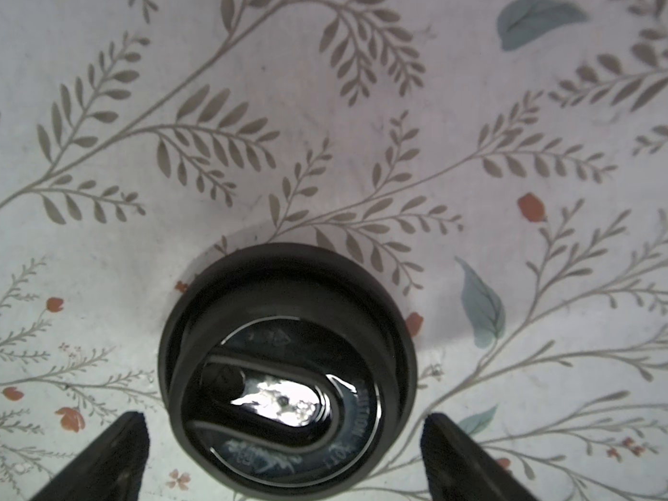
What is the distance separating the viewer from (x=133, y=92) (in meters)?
0.09

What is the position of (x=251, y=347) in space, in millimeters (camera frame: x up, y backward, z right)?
(-29, -99, -27)

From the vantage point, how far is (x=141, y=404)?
11.7 centimetres

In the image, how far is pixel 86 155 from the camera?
92mm

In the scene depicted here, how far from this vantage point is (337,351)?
3.98 inches

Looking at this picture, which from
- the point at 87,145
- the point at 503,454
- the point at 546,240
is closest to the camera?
the point at 87,145

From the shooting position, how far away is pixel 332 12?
3.57 inches

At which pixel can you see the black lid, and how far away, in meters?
(288, 367), 0.099 meters

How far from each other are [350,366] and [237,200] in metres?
0.06

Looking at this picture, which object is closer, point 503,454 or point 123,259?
point 123,259

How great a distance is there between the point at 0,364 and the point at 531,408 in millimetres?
203

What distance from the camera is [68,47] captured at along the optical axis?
8.4cm

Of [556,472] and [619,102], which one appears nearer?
[619,102]

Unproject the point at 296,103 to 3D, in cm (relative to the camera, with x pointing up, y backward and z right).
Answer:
(4.1, -9.6, -1.2)

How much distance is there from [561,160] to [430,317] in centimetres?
5.9

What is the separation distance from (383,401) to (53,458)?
0.14m

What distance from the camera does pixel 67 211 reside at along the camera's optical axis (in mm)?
96

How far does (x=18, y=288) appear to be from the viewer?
0.10 meters
